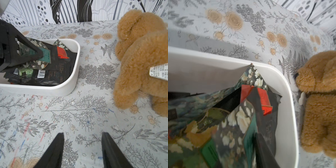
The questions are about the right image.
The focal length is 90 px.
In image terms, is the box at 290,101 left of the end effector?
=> no
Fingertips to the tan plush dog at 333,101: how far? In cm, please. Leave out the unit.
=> 23.1
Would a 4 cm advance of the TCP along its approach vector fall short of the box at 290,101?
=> yes
